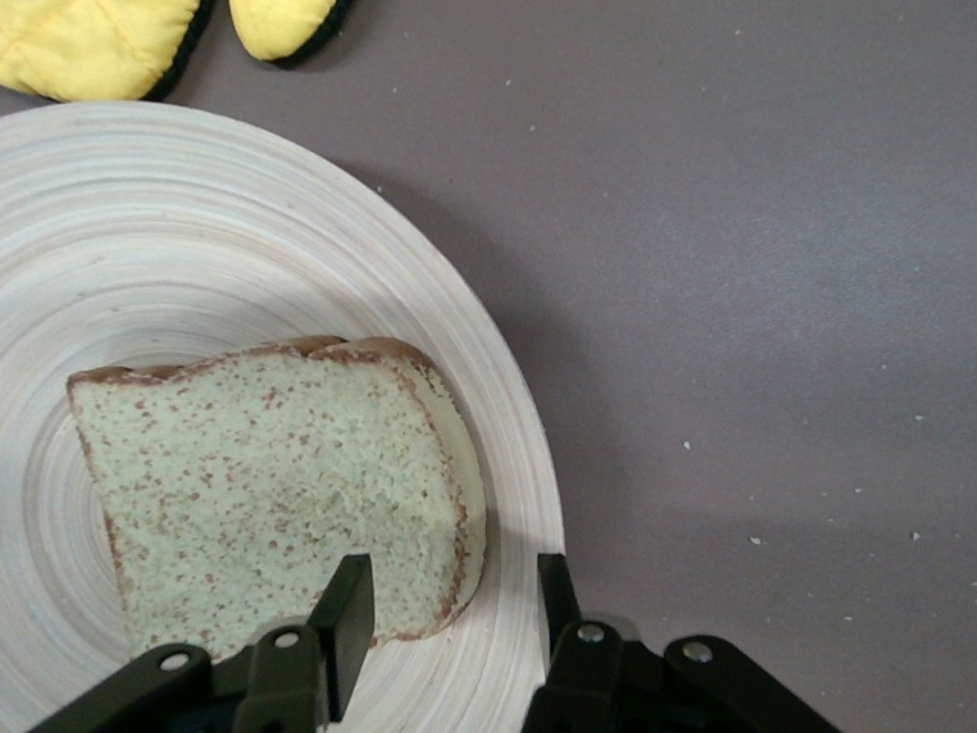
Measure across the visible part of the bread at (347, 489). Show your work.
Actual size ≈ 12.7 cm
Edges: (107, 526), (478, 470)
Size in pixels = √((478 - 107)² + (526 - 470)²) = 375 px
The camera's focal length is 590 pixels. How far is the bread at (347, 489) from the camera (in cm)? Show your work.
Depth = focal length × actual size / size in pixels = 590 × 12.7 / 375 = 20.0 cm
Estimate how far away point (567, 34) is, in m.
0.208
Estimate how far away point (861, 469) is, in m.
0.212
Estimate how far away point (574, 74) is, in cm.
20.9
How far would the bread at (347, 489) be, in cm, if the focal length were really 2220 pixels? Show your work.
Depth = focal length × actual size / size in pixels = 2220 × 12.7 / 375 = 75.2 cm
